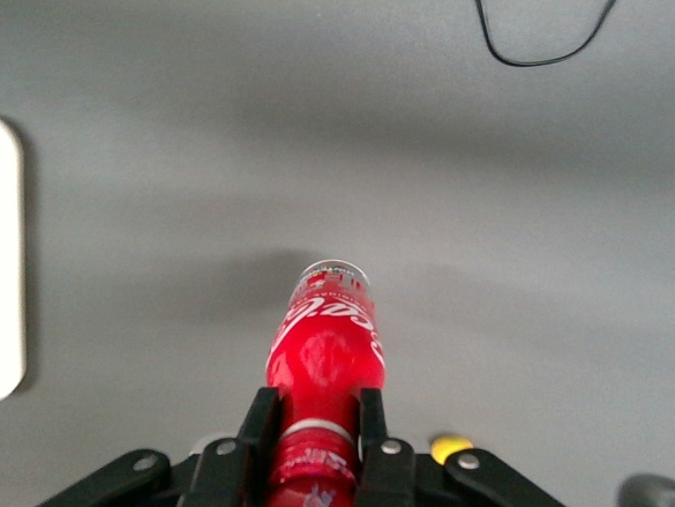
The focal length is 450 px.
Q: Pick the nearer of the spot at (452, 329) and the bottle at pixel (324, 351).
Options: the bottle at pixel (324, 351) | the spot at (452, 329)
A: the bottle at pixel (324, 351)
Q: Depth-wise, the spot at (389, 164) or the spot at (373, 347): which comes first?
Options: the spot at (389, 164) | the spot at (373, 347)
A: the spot at (373, 347)
Q: Find the depth of the spot at (595, 267).
Options: 20.3 centimetres | 40.0 centimetres
A: 40.0 centimetres
Q: I'd like the distance from the camera to the spot at (580, 81).
Options: 18.3 centimetres | 36.6 centimetres
A: 36.6 centimetres
Q: Taking depth into account, what's the distance between the bottle at pixel (324, 351) and the spot at (580, 81)?
Options: 160.7 centimetres | 73.8 centimetres | 33.9 centimetres | 15.6 centimetres
A: 33.9 centimetres
